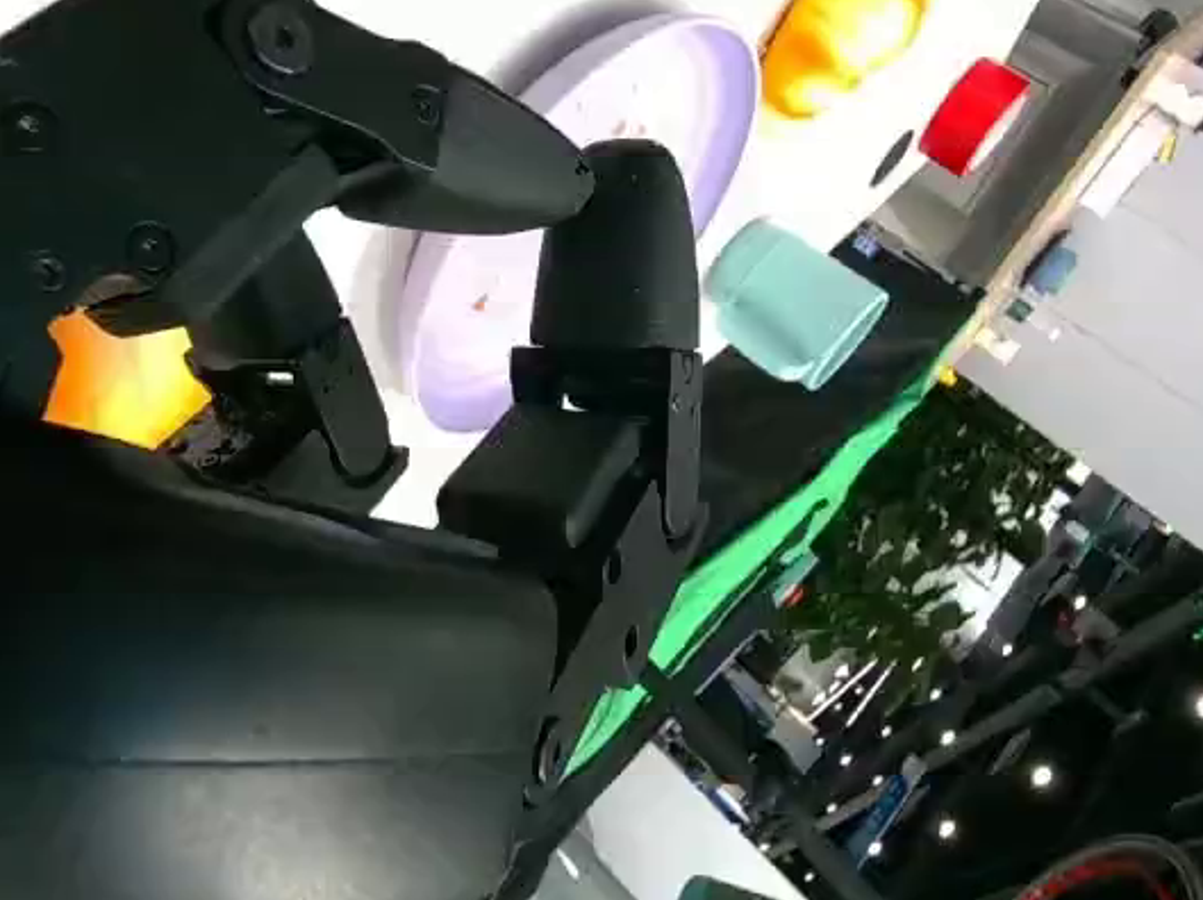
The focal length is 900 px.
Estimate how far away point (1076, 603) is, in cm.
431.9
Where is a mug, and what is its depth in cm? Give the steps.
Position in the image: (794, 301)
Opposite edges: (748, 358), (822, 252)
Size in the image = √((822 - 748)² + (358 - 252)²) = 129 px
Actual size ≈ 8.3 cm
Depth = focal length · actual size / size in the image = 900 · 8.3 / 129 = 57.9 cm
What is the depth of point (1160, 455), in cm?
244.7
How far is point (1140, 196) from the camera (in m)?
2.104
